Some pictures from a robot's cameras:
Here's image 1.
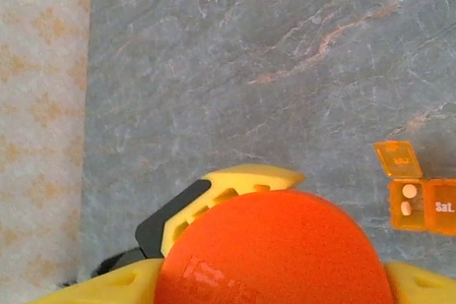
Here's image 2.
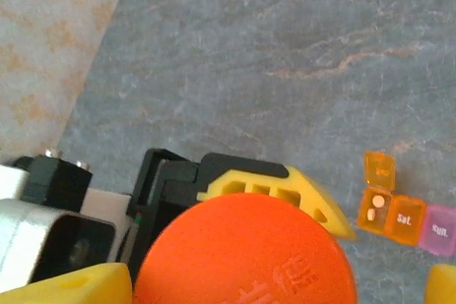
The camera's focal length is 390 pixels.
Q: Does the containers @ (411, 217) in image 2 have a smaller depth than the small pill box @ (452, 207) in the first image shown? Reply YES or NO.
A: NO
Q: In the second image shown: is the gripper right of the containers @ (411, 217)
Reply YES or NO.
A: NO
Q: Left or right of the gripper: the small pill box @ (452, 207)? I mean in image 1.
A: Right
